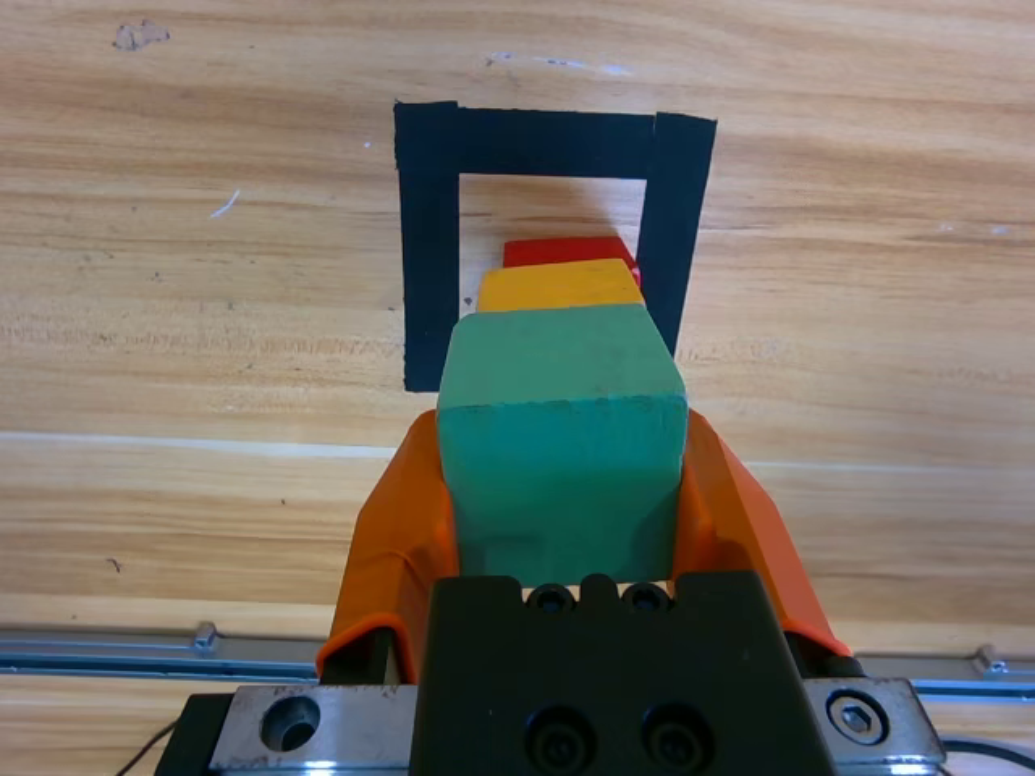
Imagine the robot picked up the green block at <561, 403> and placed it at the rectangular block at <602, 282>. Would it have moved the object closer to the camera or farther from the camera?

farther

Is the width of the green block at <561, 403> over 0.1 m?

Nope.

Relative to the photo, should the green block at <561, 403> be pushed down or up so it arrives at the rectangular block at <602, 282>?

up

